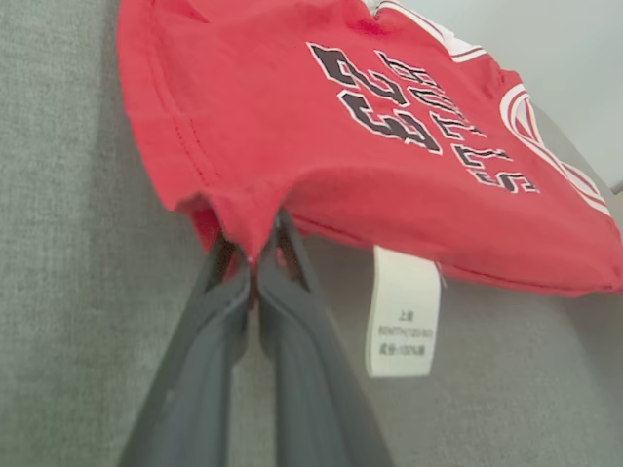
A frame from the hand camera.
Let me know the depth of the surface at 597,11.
around 30.8 in

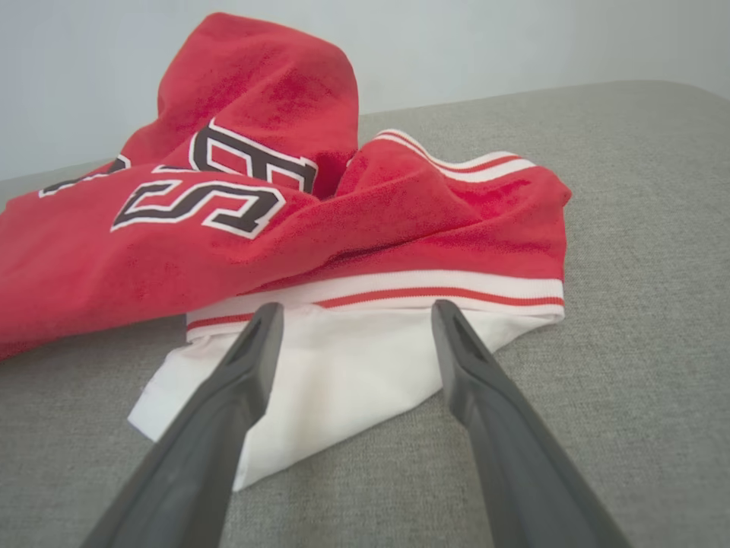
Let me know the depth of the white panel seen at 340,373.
around 5.9 in

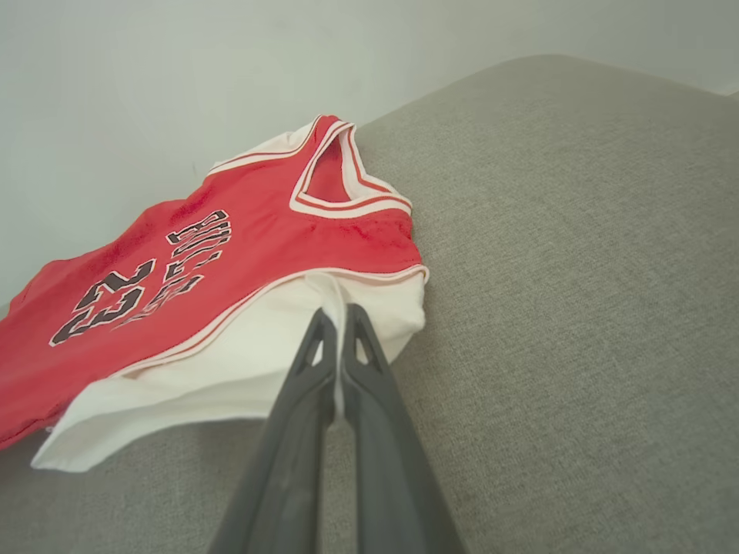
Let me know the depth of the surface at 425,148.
around 12.9 in

